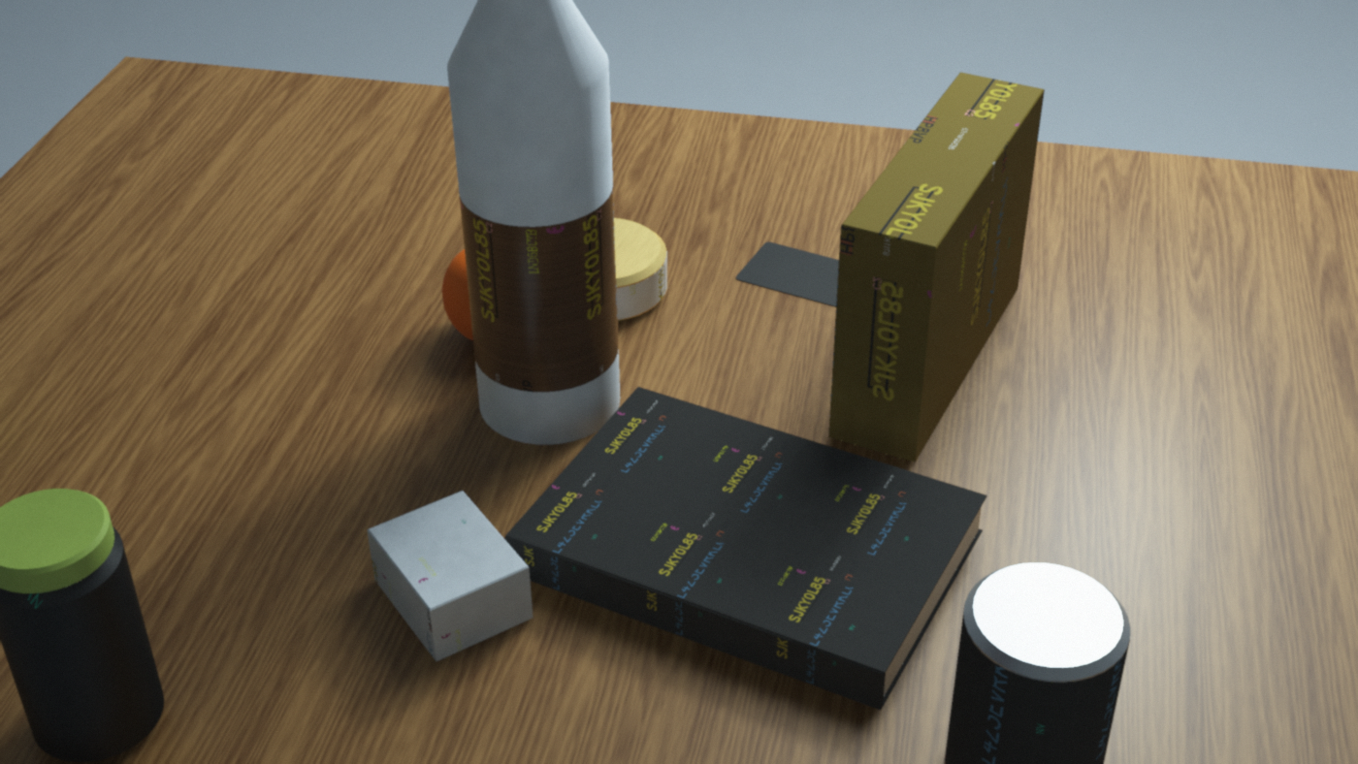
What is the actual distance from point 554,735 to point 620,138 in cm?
61.2

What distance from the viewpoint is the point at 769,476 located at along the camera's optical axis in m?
0.980

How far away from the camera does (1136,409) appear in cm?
107.1

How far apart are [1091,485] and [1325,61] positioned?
239.3 cm

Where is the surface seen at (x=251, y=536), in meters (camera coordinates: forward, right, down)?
(0.982, -0.243, 0.088)

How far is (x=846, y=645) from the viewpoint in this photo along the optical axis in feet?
2.866

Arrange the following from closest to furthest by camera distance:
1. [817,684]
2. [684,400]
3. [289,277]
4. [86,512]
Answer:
[86,512] < [817,684] < [684,400] < [289,277]

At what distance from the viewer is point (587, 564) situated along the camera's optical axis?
0.922m

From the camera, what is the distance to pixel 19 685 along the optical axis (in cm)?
82.3

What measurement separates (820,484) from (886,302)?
0.109 m

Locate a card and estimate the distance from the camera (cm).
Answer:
(792, 272), 119.5 cm

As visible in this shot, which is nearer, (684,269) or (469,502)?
(469,502)

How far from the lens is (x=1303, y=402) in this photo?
1075 mm

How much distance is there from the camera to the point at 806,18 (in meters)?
3.281

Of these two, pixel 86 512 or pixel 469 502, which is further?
pixel 469 502

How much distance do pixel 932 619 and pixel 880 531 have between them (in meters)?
0.055

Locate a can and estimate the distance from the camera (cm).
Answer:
[1037,669], 74.8 cm

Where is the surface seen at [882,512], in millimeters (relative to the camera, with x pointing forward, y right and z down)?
(955, 112, 72)

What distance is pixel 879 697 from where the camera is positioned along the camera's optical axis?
0.869m
